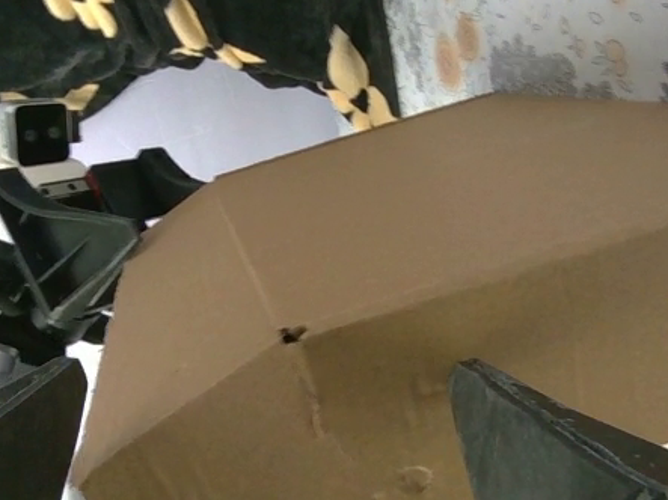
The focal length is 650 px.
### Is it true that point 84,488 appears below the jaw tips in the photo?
Yes.

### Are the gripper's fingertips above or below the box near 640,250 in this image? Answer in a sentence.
The gripper's fingertips appear below the box near 640,250 in the image.

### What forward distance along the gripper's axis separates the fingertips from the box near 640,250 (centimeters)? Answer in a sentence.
To be level with the box near 640,250, the gripper must still advance 1.9 centimeters.

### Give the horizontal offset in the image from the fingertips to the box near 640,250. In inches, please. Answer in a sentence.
The off-center distance of the box near 640,250 from the gripper centerline is 3.4 inches to the right.

